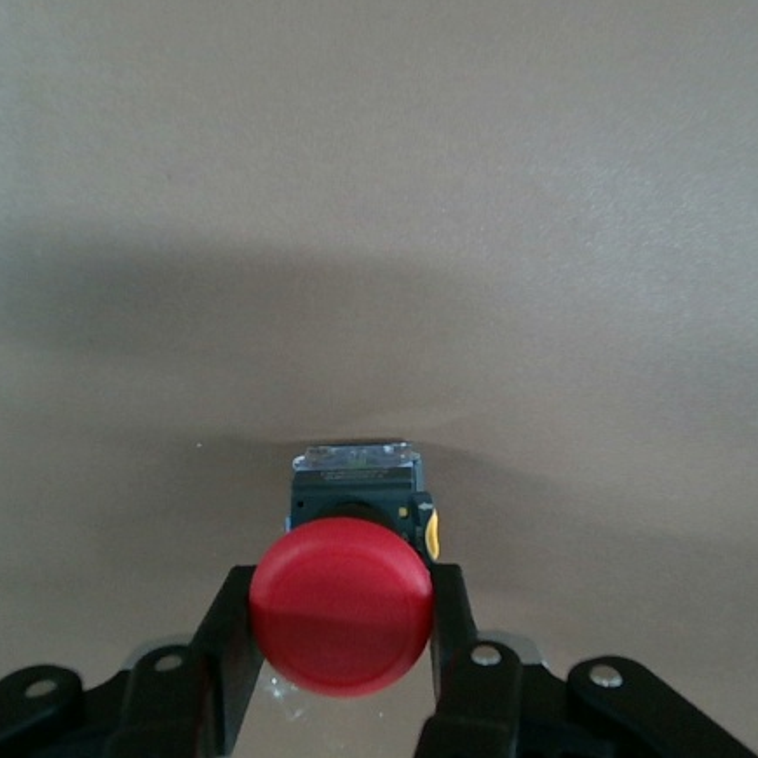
Relative to the camera, the red button sits at a depth of 13.3 cm.
The red button has a width of 3.6 cm.
